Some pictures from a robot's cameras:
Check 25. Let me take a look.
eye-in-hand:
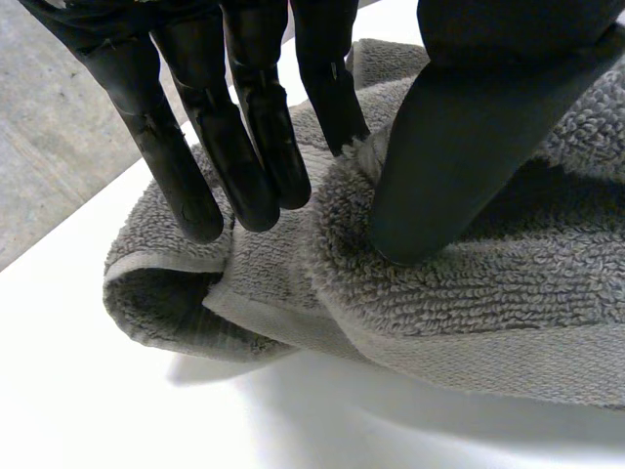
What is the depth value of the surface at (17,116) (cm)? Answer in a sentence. The surface at (17,116) sits 58.7 cm from the camera.
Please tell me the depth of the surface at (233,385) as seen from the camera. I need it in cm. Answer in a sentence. The depth of the surface at (233,385) is 28.9 cm.
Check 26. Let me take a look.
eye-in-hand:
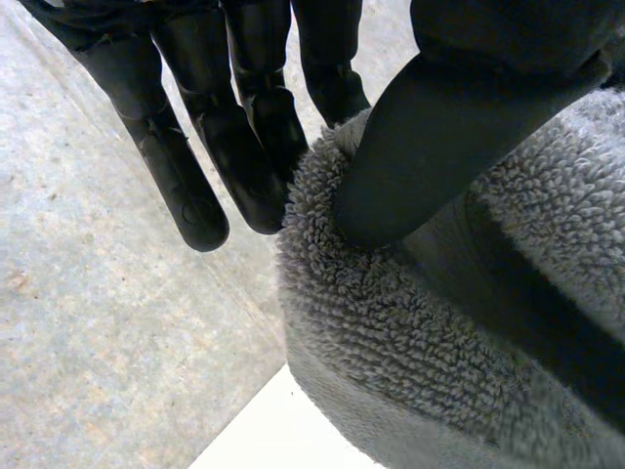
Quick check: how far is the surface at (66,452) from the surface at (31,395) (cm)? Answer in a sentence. The distance from the surface at (66,452) to the surface at (31,395) is 10.2 cm.
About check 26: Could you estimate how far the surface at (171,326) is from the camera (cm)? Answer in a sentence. Along the camera's viewing axis, the surface at (171,326) is 67.0 cm out.
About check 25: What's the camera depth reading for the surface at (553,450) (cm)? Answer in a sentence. Seen from the camera, the surface at (553,450) lies at a depth of 21.0 cm.
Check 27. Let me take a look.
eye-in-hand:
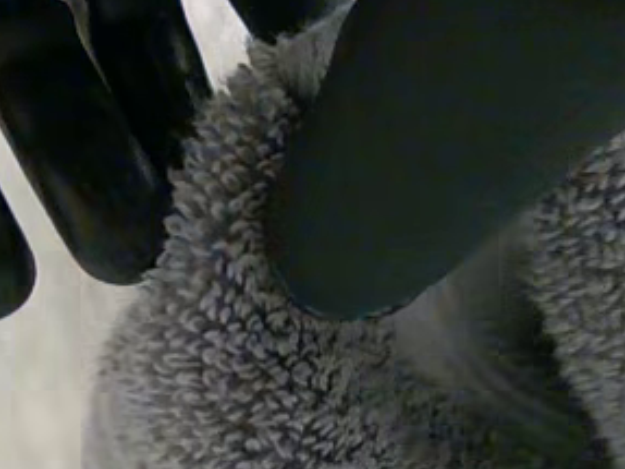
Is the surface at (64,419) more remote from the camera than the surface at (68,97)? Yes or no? Yes.
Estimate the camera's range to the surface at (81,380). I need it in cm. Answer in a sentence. In this image, the depth of the surface at (81,380) is roughly 60.9 cm.
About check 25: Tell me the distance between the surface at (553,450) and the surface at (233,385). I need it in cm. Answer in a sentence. From the surface at (553,450) to the surface at (233,385) it is 20.9 cm.
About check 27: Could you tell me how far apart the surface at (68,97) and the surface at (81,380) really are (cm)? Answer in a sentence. The real-world distance between the surface at (68,97) and the surface at (81,380) is approximately 51.7 cm.
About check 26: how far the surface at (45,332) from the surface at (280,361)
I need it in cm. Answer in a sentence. The distance from the surface at (45,332) to the surface at (280,361) is 39.8 cm.
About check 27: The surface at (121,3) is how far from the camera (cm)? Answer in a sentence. Measured from the camera, the surface at (121,3) is 14.1 cm away.
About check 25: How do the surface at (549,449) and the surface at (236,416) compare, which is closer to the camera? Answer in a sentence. The nearer to the camera, of the surface at (549,449) and the surface at (236,416), is the surface at (549,449).
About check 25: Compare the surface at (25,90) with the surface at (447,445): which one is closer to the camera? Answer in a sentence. Comparing how far the surface at (25,90) and the surface at (447,445) are from the camera, the nearer is the surface at (447,445).
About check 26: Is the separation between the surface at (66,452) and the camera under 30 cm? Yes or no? No.
